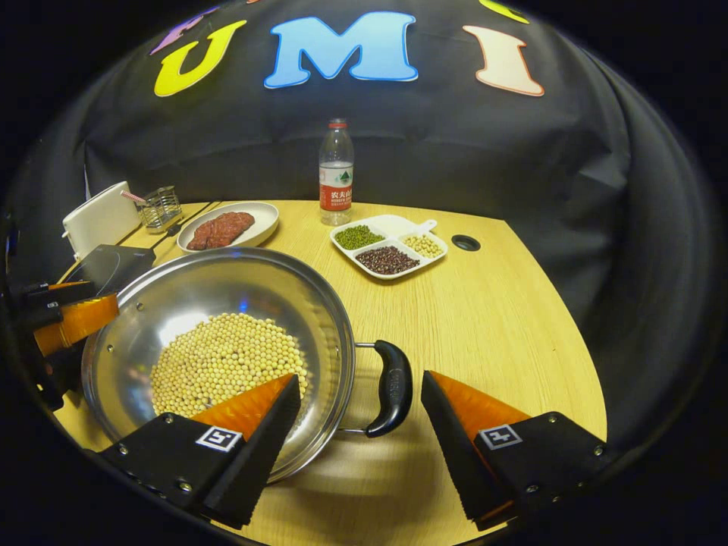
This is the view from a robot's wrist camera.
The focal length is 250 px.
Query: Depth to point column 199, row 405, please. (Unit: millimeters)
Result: 150 millimeters
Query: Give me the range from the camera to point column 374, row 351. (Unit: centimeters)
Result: 22.9 centimeters
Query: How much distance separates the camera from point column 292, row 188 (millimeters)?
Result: 547 millimeters
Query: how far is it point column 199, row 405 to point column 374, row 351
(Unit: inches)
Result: 7.2 inches
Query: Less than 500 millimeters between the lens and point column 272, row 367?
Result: Yes
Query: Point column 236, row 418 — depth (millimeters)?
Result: 82 millimeters
